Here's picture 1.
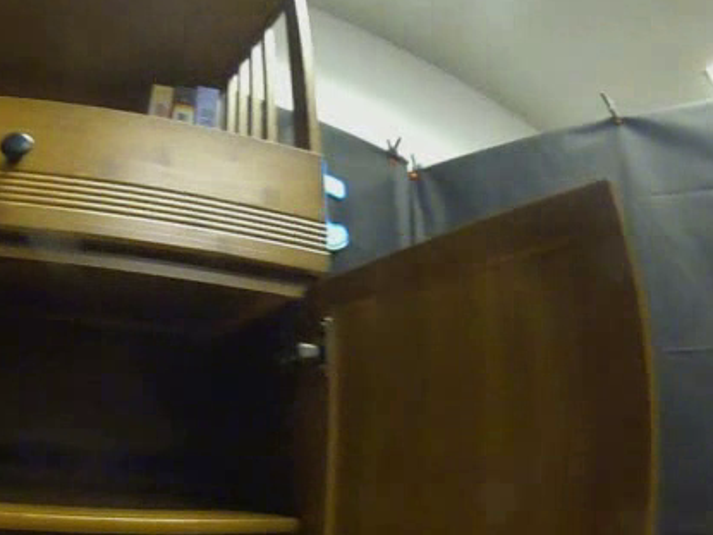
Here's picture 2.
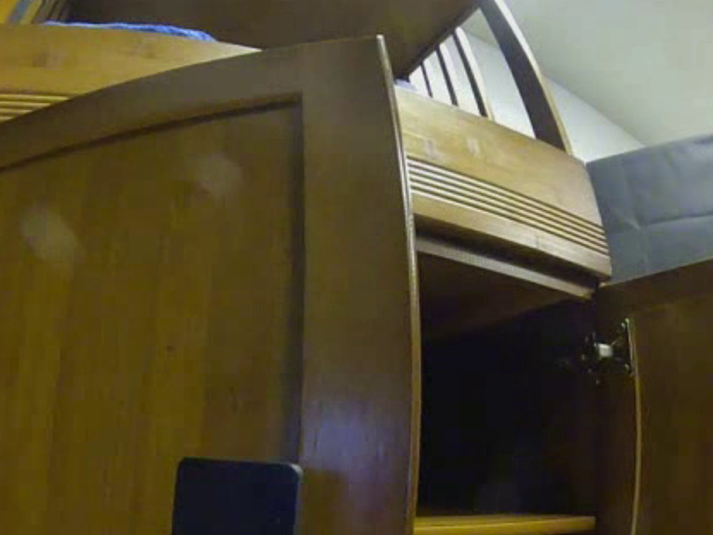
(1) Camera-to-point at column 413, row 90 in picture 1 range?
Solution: Looking through the camera, the point at column 413, row 90 in picture 1 is about 1.876 metres away.
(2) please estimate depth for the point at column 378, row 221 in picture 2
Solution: The scene depth at the point at column 378, row 221 in picture 2 is 0.163 metres.
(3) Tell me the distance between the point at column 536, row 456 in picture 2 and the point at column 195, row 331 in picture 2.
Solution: A straight line from the point at column 536, row 456 in picture 2 to the point at column 195, row 331 in picture 2 would be 0.438 metres long.
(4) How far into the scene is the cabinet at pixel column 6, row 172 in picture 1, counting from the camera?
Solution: The scene depth at the cabinet at pixel column 6, row 172 in picture 1 is 0.366 metres.
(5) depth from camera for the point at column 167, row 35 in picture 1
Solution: The scene depth at the point at column 167, row 35 in picture 1 is 0.790 metres.
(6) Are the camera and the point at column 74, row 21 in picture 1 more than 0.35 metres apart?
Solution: Yes.
